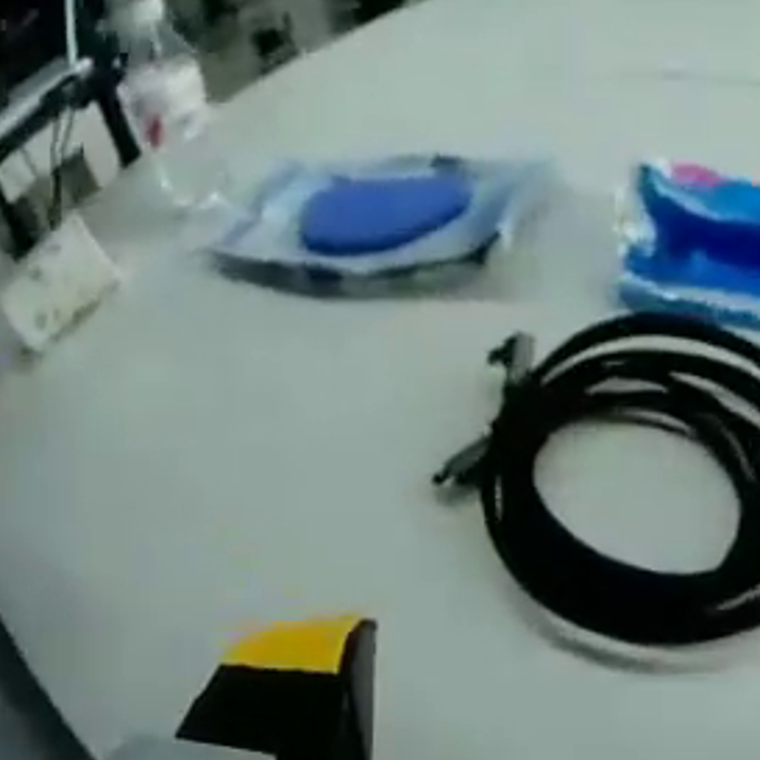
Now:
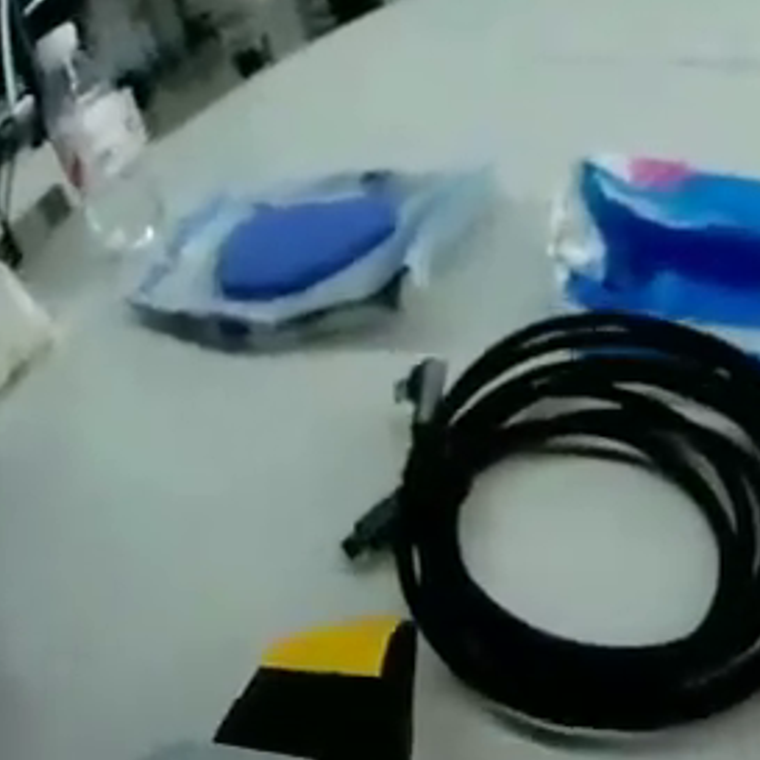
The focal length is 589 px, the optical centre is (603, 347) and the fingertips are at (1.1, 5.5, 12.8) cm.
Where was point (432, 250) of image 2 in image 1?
[514, 224]
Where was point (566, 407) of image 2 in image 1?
[631, 387]
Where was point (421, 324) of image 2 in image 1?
[503, 279]
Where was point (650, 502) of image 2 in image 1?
[691, 465]
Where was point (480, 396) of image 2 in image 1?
[562, 368]
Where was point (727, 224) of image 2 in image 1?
[752, 220]
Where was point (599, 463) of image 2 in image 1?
[653, 431]
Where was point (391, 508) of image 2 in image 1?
[478, 452]
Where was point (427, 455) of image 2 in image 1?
[514, 411]
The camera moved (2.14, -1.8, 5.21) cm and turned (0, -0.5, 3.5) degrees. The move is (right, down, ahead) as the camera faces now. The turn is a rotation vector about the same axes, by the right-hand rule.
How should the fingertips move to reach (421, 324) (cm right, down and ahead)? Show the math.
Match in image 1: (503, 279)
Lens distortion: small
With the camera's turn undone = (503, 279) rotated by (0, 0.5, -3.5) degrees = (504, 285)
Parallax in x = 504 - 421 = 83 px
Pixels from centre = 504 - 603 = -99 px
Depth = (focal length * move right - pixels from centre * move ahead) / parallax = (589 * 2.14 - (-99) * 5.21) / 83 = (1260.46 - (-515.79)) / 83 = 1776.25 / 83 = 21.4 cm
Right of the camera ~ -6.8 cm
Down from the camera ~ -0.9 cm
From the fingertips = (right, down, depth) - fingertips = (-6.8, -0.9, 21.4) - (1.1, 5.5, 12.8) = (-7.9, -6.4, 8.6) cm
Is that point where the fingertips would close? no
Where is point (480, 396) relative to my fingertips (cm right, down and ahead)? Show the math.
Match in image 1: (562, 368)
Lens distortion: small
With the camera's turn undone = (562, 368) rotated by (0, 0.5, -3.5) degrees = (569, 370)
Parallax in x = 569 - 480 = 89 px
Pixels from centre = 569 - 603 = -34 px
Depth = (focal length * move right - pixels from centre * move ahead) / parallax = (589 * 2.14 - (-34) * 5.21) / 89 = (1260.46 - (-177.14)) / 89 = 1437.6 / 89 = 16.2 cm
Right of the camera = (x - centre x) * depth / focal length = (480 - 603) * 16.2 / 589 = -3.4 cm
Down from the camera = (y - centre y) * depth / focal length = (396 - 347) * 16.2 / 589 = 1.3 cm
From the fingertips = (right, down, depth) - fingertips = (-3.4, 1.3, 16.2) - (1.1, 5.5, 12.8) = (-4.5, -4.2, 3.4) cm
Is that point where the fingertips would close? no
